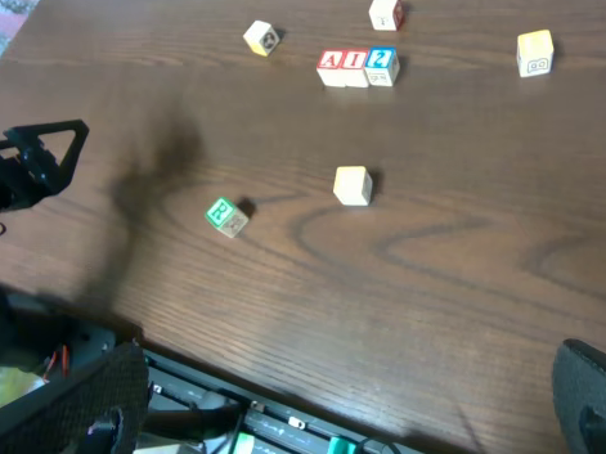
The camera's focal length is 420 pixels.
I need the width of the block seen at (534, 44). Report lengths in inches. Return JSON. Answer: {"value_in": 1.3}
